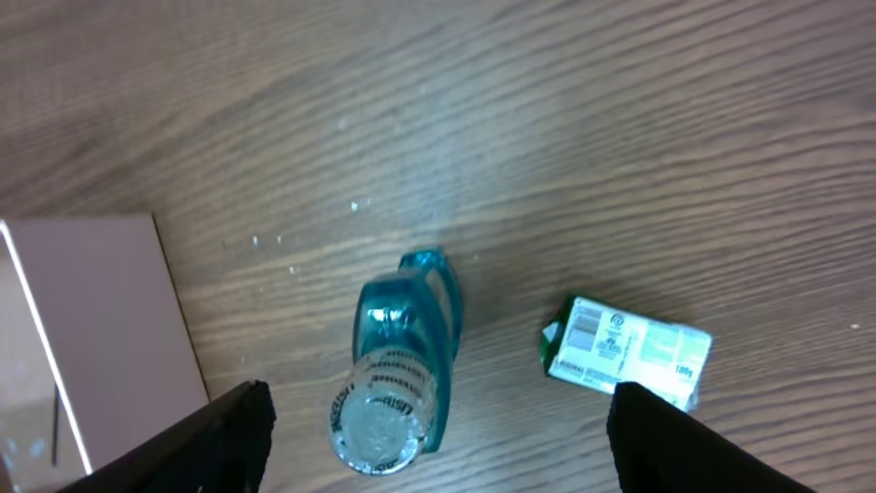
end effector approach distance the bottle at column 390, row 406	2.8 cm
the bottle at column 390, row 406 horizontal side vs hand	left
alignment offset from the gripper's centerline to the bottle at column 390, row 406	left by 1.3 cm, down by 2.7 cm
